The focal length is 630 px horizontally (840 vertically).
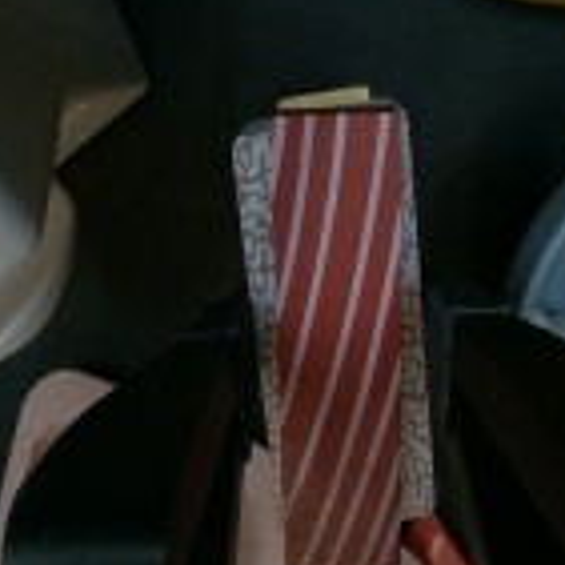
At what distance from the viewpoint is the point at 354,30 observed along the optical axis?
191 millimetres

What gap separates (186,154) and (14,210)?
0.099 meters

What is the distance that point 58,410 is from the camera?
0.216 meters

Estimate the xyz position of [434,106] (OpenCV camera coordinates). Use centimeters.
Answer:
(4.7, -4.1, 19.1)

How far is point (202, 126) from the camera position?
0.204 meters

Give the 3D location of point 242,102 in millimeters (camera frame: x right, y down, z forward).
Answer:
(-13, -43, 200)

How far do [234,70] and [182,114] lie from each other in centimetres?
2.0

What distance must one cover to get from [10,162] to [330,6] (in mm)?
111

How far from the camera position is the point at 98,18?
0.576 ft

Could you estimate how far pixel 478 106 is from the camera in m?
0.189

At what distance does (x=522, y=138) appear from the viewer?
0.620ft

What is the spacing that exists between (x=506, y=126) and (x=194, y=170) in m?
0.100

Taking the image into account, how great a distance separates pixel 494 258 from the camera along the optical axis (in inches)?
7.72

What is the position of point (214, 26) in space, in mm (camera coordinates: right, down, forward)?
(-22, -61, 198)

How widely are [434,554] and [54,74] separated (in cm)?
16.2

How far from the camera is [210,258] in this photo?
0.211 meters

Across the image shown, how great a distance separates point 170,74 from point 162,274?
0.164 feet

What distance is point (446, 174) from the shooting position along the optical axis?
194 mm
